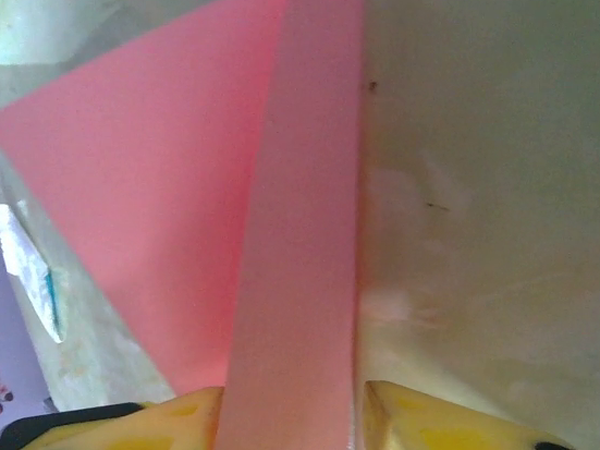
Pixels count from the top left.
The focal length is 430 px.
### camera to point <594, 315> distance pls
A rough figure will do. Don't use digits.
seven centimetres

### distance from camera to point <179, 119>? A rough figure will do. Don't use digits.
thirteen centimetres

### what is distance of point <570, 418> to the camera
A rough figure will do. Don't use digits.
eight centimetres

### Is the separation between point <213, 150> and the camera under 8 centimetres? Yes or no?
no

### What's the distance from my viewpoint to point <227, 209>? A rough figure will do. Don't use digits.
thirteen centimetres

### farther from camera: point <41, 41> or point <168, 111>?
point <41, 41>

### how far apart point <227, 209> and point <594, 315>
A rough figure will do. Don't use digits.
nine centimetres

